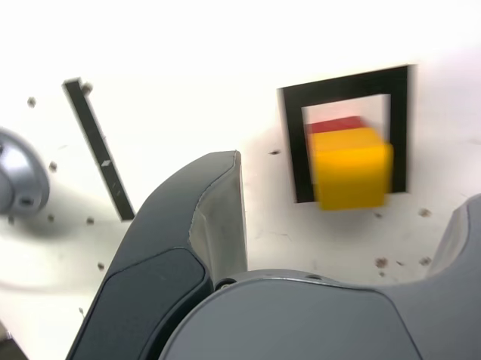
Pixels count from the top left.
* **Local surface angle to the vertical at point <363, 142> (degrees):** 0
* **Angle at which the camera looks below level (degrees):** 63
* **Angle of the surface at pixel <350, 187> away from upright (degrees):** 87
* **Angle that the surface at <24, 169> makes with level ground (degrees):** 38
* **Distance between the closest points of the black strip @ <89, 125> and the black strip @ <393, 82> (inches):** 6.7
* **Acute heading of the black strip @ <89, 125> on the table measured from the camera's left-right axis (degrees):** 78
